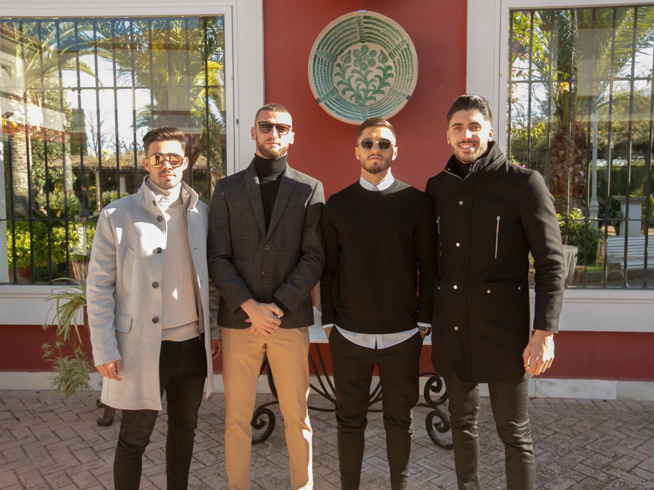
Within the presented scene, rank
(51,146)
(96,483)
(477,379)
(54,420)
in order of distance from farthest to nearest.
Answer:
(51,146) → (54,420) → (96,483) → (477,379)

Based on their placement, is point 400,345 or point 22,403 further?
point 22,403

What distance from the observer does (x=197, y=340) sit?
8.67 ft

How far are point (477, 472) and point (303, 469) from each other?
938mm

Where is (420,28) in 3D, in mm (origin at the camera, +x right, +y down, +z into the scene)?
(808, -1869, 4220)

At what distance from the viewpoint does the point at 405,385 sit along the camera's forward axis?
2575mm

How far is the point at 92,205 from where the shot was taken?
4.77 m

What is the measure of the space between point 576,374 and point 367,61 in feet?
11.0

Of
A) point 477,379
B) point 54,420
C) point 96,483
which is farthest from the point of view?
point 54,420

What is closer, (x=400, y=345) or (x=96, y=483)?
(x=400, y=345)

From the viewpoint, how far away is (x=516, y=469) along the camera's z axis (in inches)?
94.0

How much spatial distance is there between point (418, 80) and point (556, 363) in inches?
111

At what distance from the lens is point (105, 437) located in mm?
3752

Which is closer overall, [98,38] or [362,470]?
[362,470]

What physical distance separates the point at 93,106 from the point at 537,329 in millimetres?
4348

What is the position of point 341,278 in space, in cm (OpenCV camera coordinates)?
(8, 18, 267)

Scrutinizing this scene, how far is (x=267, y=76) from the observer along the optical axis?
438 cm

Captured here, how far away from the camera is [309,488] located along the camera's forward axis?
2.76m

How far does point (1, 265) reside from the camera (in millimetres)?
4798

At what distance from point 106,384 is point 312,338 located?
5.07 feet

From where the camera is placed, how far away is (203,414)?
13.6 ft

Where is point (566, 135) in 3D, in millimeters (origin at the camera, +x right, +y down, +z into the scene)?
(2178, -999, 4422)

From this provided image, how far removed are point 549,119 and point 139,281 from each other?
12.4 feet
